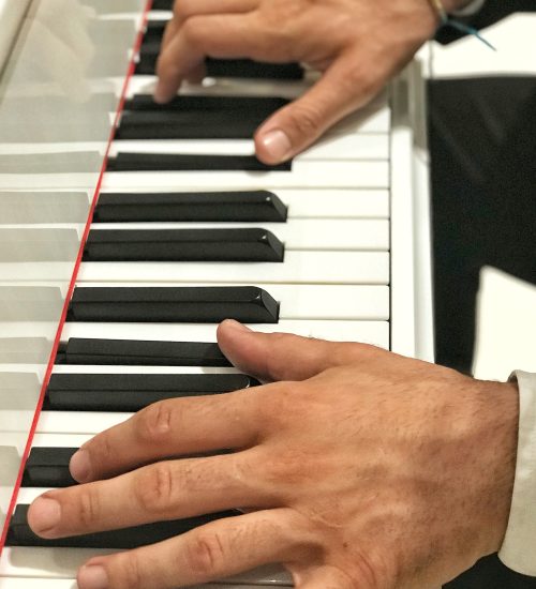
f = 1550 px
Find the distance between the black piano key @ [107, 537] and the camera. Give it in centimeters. 62.2 cm.
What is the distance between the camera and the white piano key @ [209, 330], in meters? 0.688 m.
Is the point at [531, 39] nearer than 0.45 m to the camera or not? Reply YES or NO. NO.
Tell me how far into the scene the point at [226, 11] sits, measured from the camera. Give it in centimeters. 80.7 cm.
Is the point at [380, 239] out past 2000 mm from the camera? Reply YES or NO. NO.
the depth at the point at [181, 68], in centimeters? 80.3 cm.
